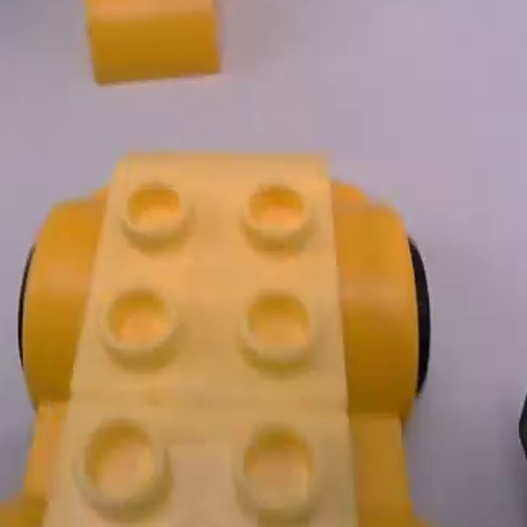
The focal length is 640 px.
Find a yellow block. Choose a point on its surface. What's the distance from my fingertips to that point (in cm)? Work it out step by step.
Where the fingertips would meet: at (212, 403), depth: about 9.5 cm
Yellow block: at (152, 478), depth: about 6.4 cm
Ahead = object depth - fingertip depth = 6.4 - 9.5 = -3.1 cm
Right of the fingertips: about -0.6 cm
Down from the fingertips: about -0.4 cm
Total distance = sqrt(ahead^2 + right^2 + down^2) = sqrt((-3.1)^2 + (-0.6)^2 + (-0.4)^2) = 3.2 cm
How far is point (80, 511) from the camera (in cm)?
6.4
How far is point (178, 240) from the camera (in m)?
0.09
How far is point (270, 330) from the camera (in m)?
0.08
